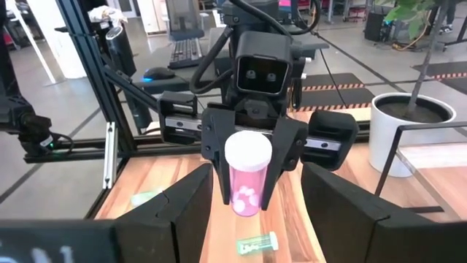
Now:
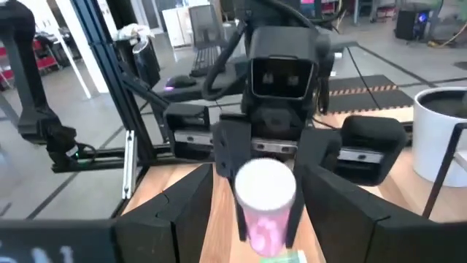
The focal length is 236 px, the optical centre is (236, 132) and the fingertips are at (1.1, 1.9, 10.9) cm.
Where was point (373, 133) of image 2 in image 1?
[334, 125]
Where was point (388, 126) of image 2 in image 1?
[346, 119]
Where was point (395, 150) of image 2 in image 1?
[350, 139]
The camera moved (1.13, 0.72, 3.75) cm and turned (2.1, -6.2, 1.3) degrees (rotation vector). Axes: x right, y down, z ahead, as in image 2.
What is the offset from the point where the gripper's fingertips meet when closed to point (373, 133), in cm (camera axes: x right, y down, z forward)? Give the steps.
In image 1: (334, 125)
Lens distortion: small
Without the rotation = (334, 125) rotated by (-2.1, 6.2, -1.3) degrees = (365, 131)
Disparity in x = 365 - 373 = -8 px, too small to triangulate
Estimated depth ≈ 16.6 cm
Right of the camera = (x - centre x) * depth / focal length = (373 - 236) * 16.6 / 236 = 9.6 cm
Down from the camera = (y - centre y) * depth / focal length = (133 - 132) * 16.6 / 236 = 0.1 cm
Offset = (right, down, depth) - fingertips = (9.6, 0.1, 16.6) - (1.1, 1.9, 10.9) = (8.5, -1.8, 5.7) cm
Would closing now pinch that exact spot? no
